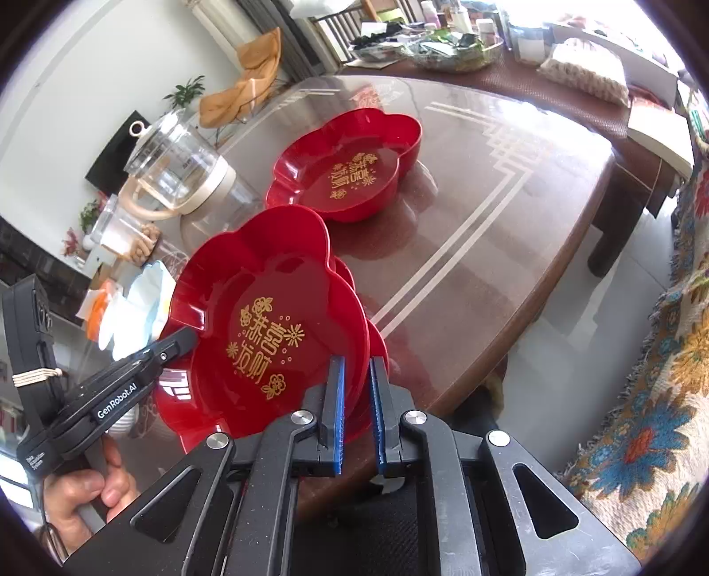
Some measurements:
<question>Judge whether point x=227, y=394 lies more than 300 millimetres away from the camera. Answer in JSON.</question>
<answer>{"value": false}</answer>
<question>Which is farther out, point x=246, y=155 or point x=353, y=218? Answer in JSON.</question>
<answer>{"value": "point x=246, y=155"}</answer>
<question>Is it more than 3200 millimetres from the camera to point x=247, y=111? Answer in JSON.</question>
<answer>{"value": false}</answer>
